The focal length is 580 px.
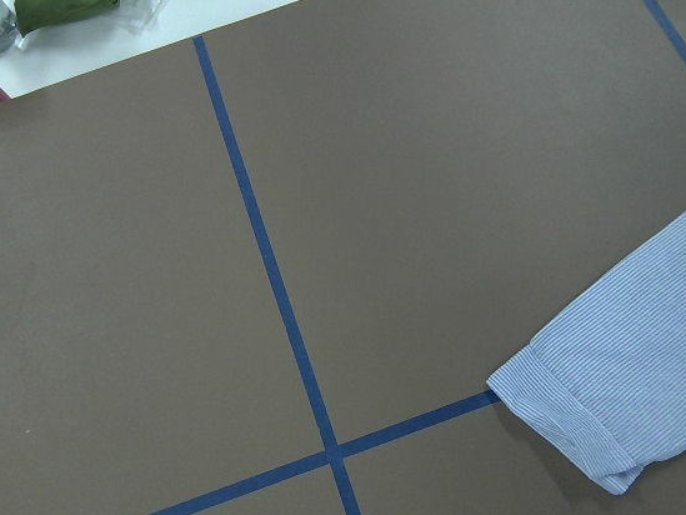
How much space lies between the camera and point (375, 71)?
0.523 metres

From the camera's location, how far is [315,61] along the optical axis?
0.531 metres

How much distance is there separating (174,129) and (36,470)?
0.299 metres

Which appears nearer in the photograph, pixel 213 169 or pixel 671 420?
pixel 671 420

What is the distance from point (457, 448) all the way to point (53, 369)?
31.8cm

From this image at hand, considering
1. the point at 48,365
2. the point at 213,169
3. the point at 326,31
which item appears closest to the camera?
the point at 48,365

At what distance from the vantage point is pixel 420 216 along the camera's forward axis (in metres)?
0.477

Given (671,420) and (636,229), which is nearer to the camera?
(671,420)

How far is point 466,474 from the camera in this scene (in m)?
0.412

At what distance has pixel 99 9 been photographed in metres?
0.666

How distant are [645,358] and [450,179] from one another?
201 millimetres

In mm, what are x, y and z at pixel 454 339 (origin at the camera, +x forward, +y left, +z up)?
(443, -85, -63)

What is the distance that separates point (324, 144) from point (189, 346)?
0.668ft

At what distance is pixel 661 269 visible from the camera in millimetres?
448

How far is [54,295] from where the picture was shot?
474 mm

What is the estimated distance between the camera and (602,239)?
462 millimetres

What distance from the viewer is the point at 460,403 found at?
1.404ft

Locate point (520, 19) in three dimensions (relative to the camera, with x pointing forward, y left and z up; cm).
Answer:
(53.2, -16.0, 21.5)

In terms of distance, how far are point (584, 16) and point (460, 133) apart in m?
0.163

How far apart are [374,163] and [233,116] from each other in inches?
5.26

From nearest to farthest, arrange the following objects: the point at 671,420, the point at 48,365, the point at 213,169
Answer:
1. the point at 671,420
2. the point at 48,365
3. the point at 213,169

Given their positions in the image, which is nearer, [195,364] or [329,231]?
[195,364]

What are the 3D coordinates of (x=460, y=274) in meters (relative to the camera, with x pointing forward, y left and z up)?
(0.459, -0.093, -0.013)
